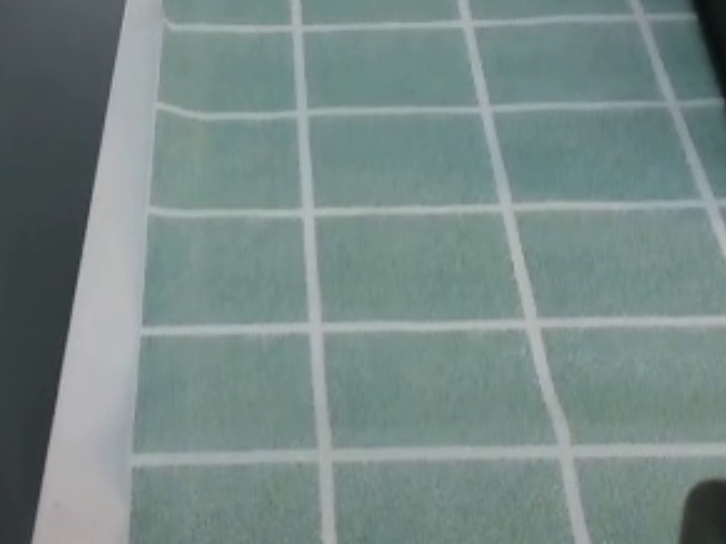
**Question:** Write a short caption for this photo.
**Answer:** Green surface with white grid lines

**Question:** Would you say the surface at x=58, y=420 is behind the surface at x=295, y=111, depth-wise, from the camera's view? Write 1 for yes and 0 for no.
**Answer:** 0

**Question:** Checking: how far is the surface at x=392, y=343 from my camera right now in millimetres?
**Answer:** 361

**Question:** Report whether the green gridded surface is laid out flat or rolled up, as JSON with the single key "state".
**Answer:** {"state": "laid out flat"}

**Question:** For this image, determine the depth of the surface at x=260, y=113. In millimetres, please.
**Answer:** 428

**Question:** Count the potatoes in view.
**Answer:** There are no potatoes in view.

